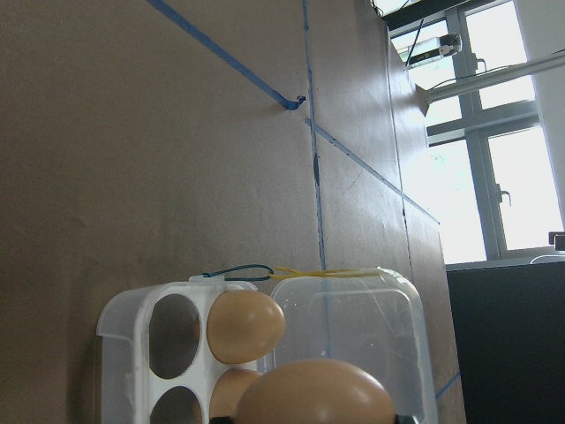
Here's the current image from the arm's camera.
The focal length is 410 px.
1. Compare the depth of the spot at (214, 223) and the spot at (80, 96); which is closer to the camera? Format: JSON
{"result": "spot at (80, 96)"}
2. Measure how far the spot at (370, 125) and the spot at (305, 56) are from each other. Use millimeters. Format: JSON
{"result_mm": 244}
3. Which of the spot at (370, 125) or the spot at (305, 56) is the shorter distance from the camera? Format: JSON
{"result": "spot at (305, 56)"}
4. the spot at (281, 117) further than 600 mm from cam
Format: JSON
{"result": false}
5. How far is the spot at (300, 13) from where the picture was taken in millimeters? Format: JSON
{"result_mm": 516}
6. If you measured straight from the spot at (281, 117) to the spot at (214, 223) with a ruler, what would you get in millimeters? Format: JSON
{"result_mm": 169}
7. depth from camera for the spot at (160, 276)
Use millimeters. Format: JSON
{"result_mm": 250}
